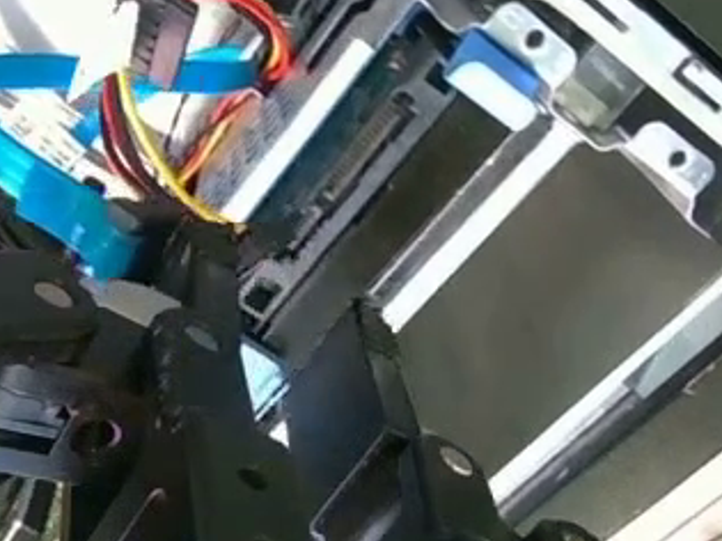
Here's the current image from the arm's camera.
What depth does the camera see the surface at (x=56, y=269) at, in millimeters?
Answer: 108 millimeters
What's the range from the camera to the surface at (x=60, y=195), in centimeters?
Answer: 13.3 centimeters
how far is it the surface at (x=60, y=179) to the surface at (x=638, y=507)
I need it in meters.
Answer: 0.135 meters
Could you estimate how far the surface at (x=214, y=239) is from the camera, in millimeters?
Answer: 141 millimeters
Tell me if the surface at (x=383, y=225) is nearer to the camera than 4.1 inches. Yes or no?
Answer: no
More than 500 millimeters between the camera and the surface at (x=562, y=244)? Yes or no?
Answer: no
